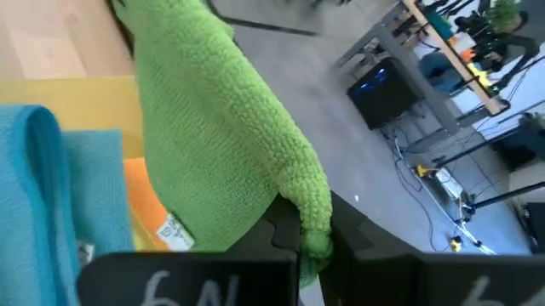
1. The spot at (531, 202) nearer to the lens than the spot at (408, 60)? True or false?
False.
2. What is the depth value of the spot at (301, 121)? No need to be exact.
2.1 m.
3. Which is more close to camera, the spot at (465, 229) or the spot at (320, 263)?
The spot at (320, 263).
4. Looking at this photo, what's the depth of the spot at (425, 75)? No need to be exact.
2.8 m.
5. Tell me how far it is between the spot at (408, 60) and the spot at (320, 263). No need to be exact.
3.2 m.
